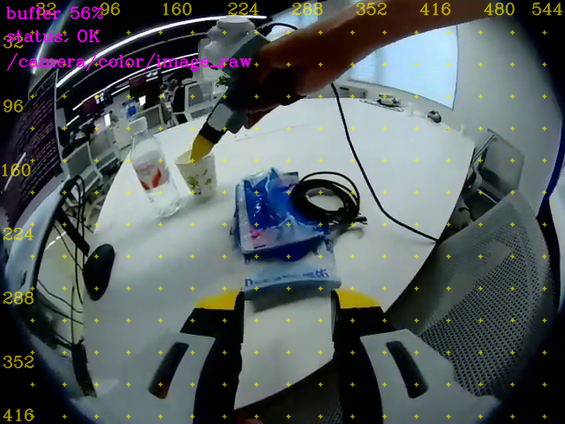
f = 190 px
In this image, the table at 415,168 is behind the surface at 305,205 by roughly 0.138 meters.
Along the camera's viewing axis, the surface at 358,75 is 2.144 meters out.
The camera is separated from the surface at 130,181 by 0.400 meters.
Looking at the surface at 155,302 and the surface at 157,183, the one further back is the surface at 157,183.
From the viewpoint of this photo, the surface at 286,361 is 0.130 meters away.
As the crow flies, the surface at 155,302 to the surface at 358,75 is 3.186 meters.
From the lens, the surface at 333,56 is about 0.128 meters away.
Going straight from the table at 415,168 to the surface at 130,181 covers 0.804 meters.
